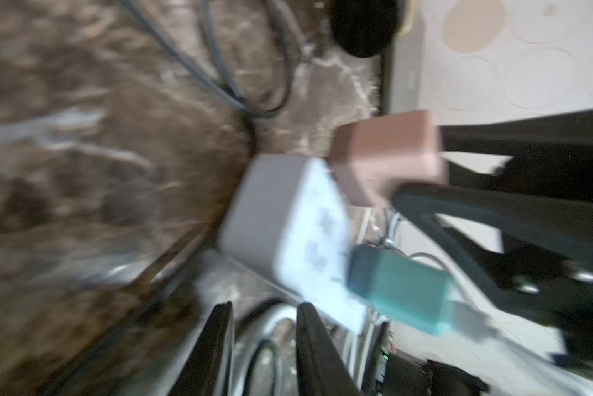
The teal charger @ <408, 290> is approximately 29 millimetres in width.
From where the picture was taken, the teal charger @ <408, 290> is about 124 millimetres away.
